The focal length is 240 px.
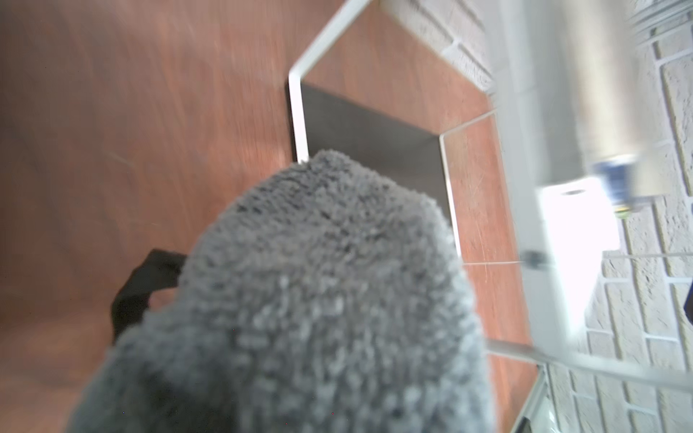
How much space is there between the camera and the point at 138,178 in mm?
148

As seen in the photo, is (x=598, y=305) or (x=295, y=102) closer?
(x=295, y=102)

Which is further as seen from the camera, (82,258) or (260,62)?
(260,62)

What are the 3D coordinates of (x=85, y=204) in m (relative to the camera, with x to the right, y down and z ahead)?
(-0.140, -0.009, 0.132)

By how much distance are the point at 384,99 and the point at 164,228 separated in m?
0.280

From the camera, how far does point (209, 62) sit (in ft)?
0.602

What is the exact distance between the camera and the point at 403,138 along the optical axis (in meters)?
0.334

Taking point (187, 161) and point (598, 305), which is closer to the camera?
point (187, 161)

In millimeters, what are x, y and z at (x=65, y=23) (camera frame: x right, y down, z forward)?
(-155, -104, 135)

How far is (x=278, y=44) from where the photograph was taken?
22.5 centimetres

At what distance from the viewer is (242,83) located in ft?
0.649

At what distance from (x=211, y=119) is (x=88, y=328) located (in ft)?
0.456

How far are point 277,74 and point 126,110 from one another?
11.9 centimetres

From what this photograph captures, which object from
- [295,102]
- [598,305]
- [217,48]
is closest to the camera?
[217,48]

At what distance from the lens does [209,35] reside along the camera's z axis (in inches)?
7.31

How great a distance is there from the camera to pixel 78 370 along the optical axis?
0.123 metres

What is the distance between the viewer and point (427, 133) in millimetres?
387

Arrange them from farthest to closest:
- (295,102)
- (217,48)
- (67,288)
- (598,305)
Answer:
(598,305)
(295,102)
(217,48)
(67,288)

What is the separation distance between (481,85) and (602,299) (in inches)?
21.66

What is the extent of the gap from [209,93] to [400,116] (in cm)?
24.3

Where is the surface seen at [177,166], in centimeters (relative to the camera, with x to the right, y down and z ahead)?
(-11.0, -3.5, 16.2)

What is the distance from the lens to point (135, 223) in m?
0.144

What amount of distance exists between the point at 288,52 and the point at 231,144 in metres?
0.110
